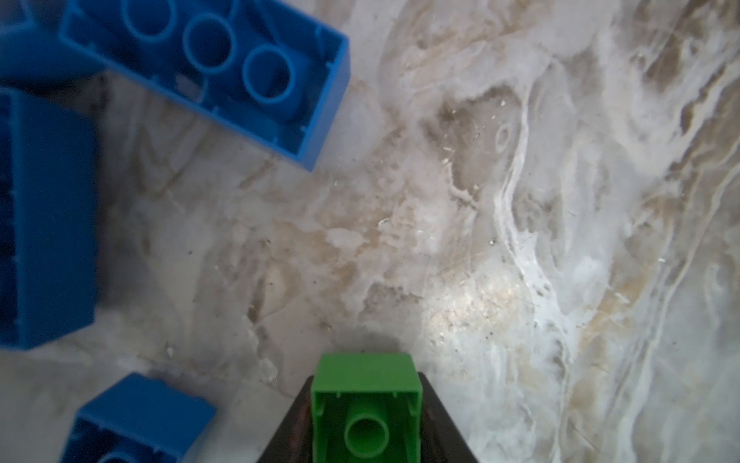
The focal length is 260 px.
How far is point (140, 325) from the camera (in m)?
0.09
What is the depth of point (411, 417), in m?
0.08
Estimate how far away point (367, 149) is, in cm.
9.0
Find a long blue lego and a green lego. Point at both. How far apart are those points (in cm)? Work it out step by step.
Long blue lego: at (142, 423), depth ≈ 7.8 cm
Green lego: at (366, 389), depth ≈ 7.3 cm
Gap across the image ≈ 6.9 cm
Depth gap = 7.8 − 7.3 = 0.5 cm
Straight-line distance = √(gap across the image² + depth gap²) = √(6.9² + 0.5²) = 6.9 cm
